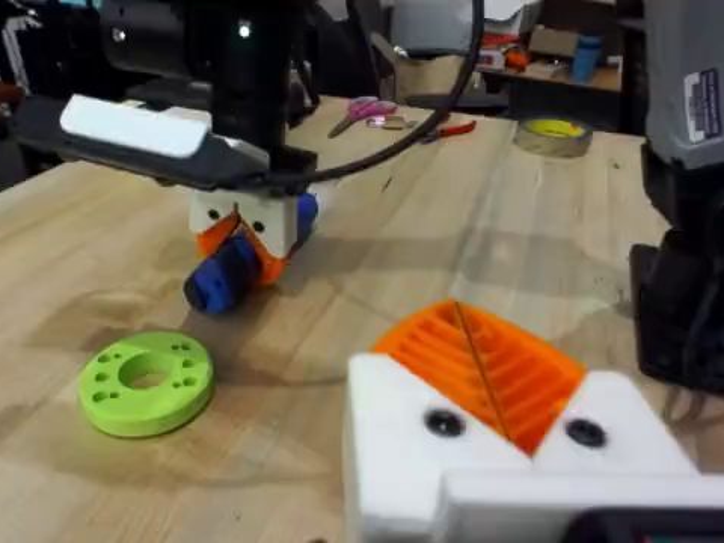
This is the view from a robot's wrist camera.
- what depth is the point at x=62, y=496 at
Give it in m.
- 0.305 meters.
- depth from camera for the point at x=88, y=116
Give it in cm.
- 28.6 centimeters.
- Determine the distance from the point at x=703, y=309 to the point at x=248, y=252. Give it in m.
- 0.355 meters.
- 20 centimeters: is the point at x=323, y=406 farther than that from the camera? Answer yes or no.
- Yes.
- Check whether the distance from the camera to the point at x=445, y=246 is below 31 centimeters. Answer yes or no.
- No.
